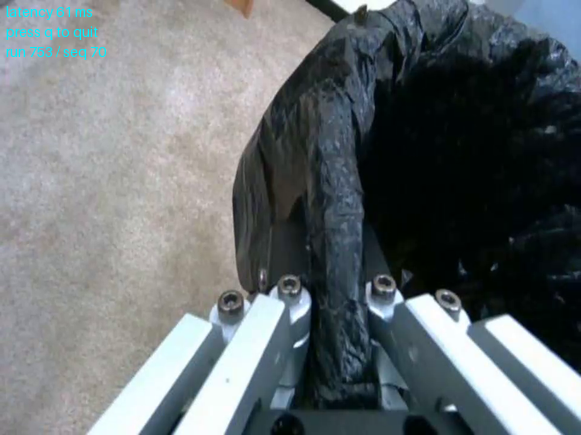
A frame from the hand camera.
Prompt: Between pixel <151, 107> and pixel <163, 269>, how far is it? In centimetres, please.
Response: The Euclidean distance from pixel <163, 269> to pixel <151, 107> measures 25.2 cm.

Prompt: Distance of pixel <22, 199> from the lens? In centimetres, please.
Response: The image puts pixel <22, 199> at a depth of 37.3 cm.

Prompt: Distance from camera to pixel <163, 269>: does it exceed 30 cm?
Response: yep

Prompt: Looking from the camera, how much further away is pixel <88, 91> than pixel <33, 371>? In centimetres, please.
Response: How much farther pixel <88, 91> is than pixel <33, 371> from the camera: 18.5 cm.

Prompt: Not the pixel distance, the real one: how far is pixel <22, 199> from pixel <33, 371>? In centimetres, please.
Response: The straight-line distance between pixel <22, 199> and pixel <33, 371> is 17.1 cm.

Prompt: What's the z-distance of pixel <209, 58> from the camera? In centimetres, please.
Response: The depth of pixel <209, 58> is 68.6 cm.

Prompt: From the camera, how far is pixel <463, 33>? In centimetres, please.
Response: The distance between the lens and pixel <463, 33> is 14.6 cm.

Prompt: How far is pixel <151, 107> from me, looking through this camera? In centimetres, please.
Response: Looking through the camera, pixel <151, 107> is about 54.1 cm away.

